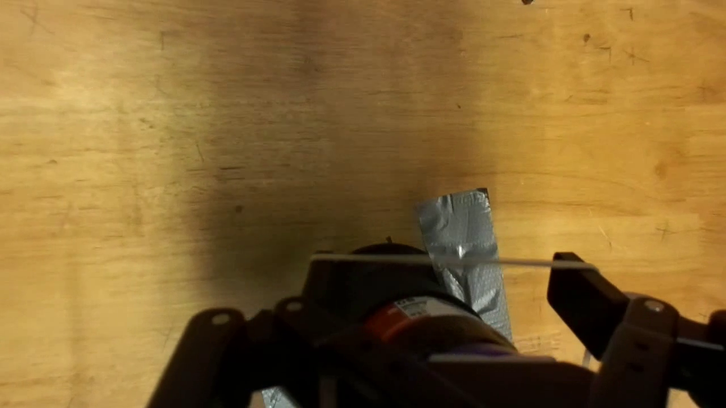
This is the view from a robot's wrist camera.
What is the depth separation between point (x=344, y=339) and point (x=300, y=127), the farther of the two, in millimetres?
150 millimeters
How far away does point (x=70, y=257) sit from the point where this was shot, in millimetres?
227 millimeters
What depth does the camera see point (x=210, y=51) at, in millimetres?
232 millimeters
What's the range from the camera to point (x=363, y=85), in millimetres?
248 millimeters
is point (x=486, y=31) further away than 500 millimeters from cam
nope
